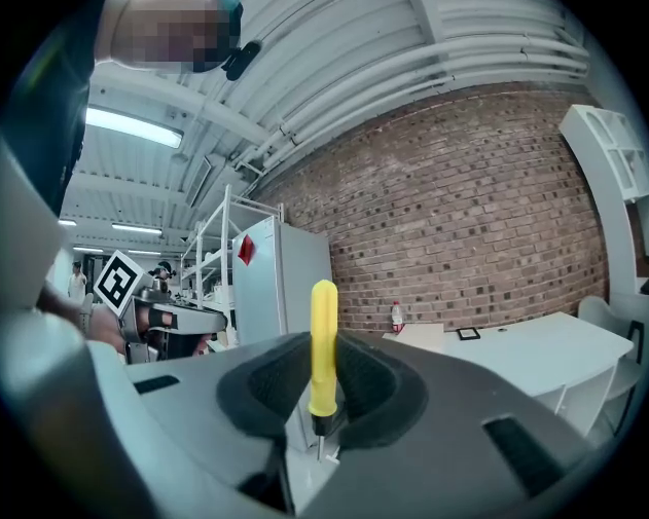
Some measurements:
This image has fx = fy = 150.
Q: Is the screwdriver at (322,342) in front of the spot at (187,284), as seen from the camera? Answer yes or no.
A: Yes
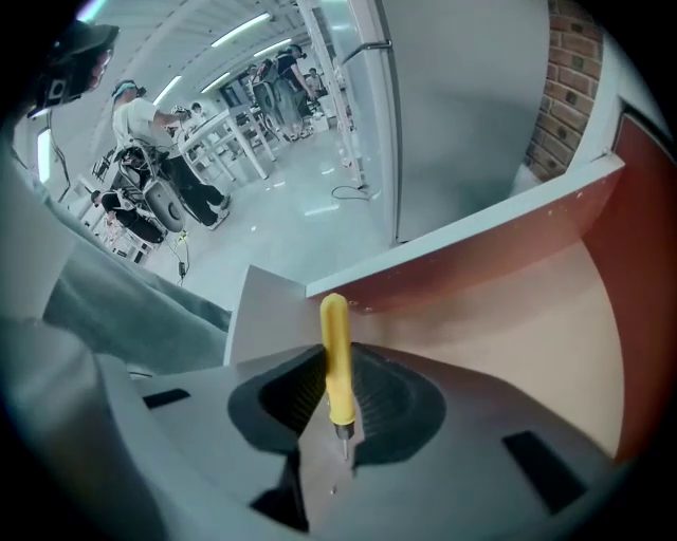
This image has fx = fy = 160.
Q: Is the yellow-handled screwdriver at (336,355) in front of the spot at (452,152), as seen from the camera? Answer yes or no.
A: Yes
